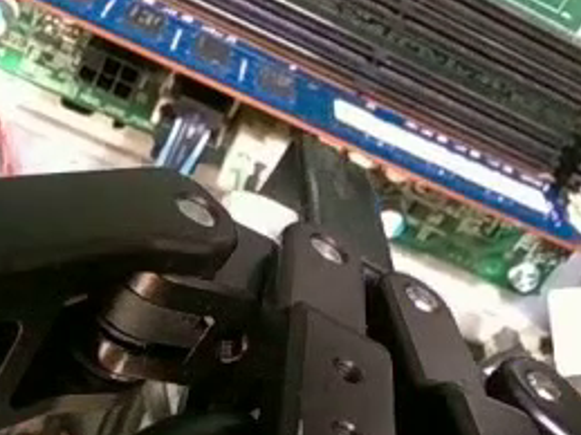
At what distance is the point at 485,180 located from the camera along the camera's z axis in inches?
7.70

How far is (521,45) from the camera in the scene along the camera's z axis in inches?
8.01

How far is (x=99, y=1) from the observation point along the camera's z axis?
0.178 meters

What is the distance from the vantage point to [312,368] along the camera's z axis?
0.089 meters

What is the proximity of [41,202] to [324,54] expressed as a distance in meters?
0.118

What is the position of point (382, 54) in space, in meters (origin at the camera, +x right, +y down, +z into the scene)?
(0.021, -0.037, 0.204)

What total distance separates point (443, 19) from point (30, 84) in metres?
0.103

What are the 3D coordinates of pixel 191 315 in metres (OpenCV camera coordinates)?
(-0.012, 0.012, 0.107)

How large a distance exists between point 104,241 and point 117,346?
15 millimetres

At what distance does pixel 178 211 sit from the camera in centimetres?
11.0

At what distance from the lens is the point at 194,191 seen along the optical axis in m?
0.117

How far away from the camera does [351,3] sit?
19.9cm

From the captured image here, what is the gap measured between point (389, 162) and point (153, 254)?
9.2 centimetres

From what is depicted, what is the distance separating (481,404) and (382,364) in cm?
1.3

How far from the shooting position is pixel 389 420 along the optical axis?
3.48 inches

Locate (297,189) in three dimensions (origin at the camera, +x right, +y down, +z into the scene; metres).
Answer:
(0.001, -0.005, 0.146)

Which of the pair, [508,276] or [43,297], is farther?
[508,276]

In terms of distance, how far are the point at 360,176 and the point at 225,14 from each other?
6.2 cm

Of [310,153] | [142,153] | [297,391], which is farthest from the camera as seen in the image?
[142,153]

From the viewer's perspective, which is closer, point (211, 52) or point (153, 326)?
point (153, 326)

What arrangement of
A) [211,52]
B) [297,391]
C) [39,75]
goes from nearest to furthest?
[297,391] < [211,52] < [39,75]

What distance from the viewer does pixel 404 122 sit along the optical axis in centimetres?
20.3
